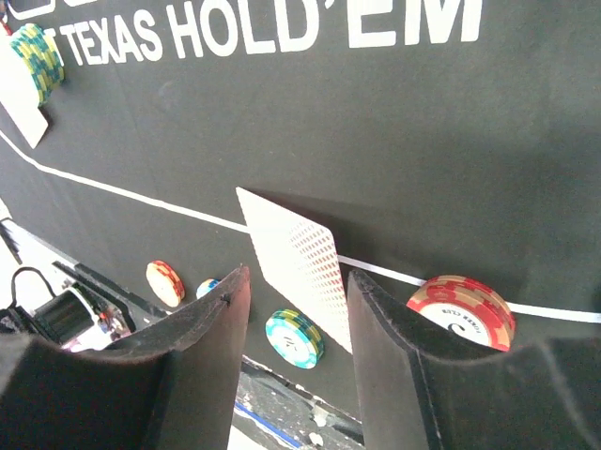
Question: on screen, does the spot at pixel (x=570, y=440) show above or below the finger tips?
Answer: below

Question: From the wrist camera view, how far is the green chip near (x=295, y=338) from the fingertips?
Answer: ~88 millimeters

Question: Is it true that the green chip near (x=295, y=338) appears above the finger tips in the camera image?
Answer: no

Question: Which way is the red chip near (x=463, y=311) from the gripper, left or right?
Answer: right

